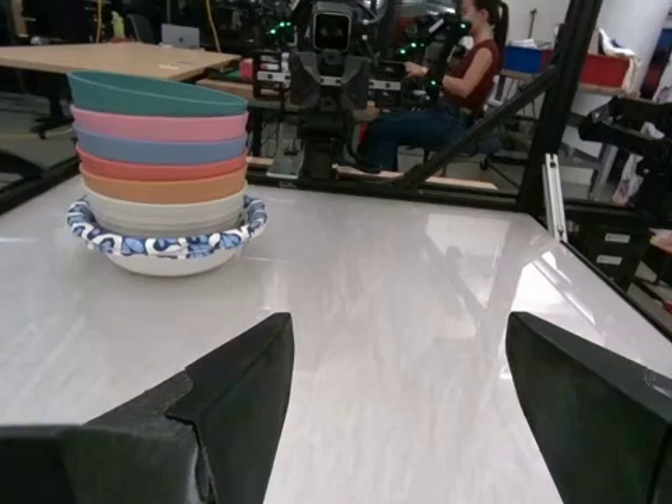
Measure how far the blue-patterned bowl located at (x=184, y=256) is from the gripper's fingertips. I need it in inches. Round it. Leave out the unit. 14
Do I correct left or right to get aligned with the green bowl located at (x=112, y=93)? left
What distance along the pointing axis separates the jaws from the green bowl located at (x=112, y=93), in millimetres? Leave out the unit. 296
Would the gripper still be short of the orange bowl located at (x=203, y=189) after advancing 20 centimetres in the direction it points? yes
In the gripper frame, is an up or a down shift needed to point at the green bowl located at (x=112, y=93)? up
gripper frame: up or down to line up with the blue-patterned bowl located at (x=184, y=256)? down
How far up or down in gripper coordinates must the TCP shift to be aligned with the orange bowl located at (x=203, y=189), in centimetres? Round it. down: 3
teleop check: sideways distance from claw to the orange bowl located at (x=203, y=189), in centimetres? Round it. left: 16
